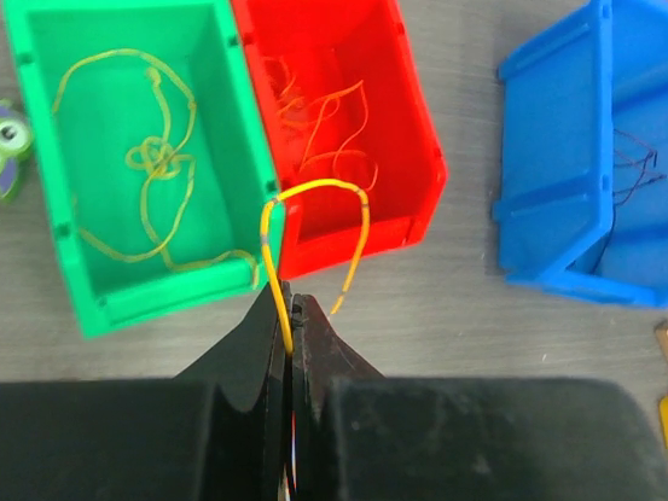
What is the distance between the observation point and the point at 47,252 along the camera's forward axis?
1.022 ft

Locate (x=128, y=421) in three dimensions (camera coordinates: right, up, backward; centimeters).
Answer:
(-1.3, -1.1, -3.2)

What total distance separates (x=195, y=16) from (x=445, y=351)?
309 mm

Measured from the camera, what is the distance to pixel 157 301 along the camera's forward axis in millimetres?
302

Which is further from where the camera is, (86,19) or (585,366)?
(585,366)

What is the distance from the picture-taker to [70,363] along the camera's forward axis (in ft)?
1.018

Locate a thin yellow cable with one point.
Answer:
(321,182)

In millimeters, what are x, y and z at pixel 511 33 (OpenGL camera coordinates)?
(171, 210, -509)

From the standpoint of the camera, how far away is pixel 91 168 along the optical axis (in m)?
0.323

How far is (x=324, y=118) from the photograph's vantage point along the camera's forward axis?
40.1 centimetres

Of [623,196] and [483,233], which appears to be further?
[623,196]

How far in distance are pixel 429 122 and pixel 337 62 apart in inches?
4.05

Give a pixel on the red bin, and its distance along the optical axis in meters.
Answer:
(417, 128), 0.354 meters

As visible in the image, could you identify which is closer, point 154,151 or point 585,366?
point 154,151

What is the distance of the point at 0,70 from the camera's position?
311 mm

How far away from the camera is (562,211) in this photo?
15.67 inches

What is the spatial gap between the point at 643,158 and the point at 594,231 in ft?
0.595

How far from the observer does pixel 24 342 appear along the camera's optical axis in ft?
0.987

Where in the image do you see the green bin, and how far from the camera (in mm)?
[45, 141], 247 mm

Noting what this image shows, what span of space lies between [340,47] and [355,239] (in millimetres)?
155
